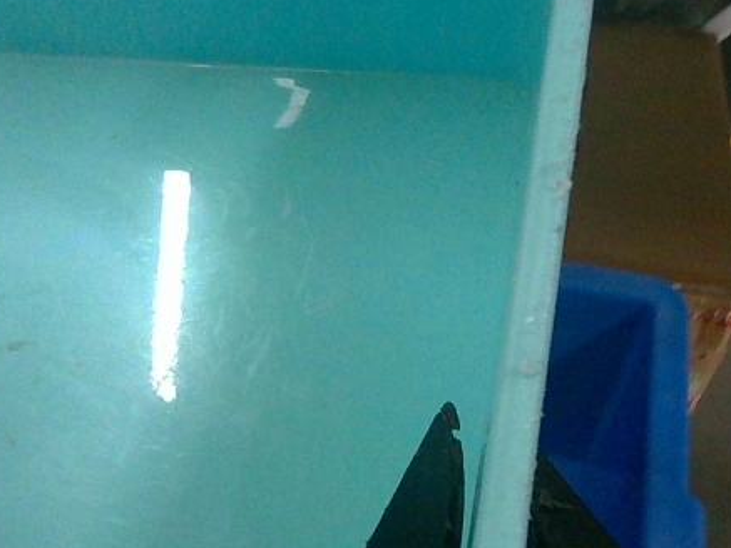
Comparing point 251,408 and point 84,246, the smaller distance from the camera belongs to point 251,408.
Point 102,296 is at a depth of 181 mm.
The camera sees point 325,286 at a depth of 167 mm.
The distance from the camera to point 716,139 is 690 mm.
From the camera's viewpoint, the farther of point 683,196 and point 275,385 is point 683,196.
